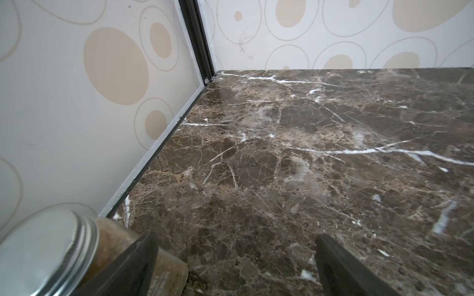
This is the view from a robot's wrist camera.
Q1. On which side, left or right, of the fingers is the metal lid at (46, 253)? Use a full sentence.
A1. The lateral correction needed for the metal lid at (46, 253) is to the left.

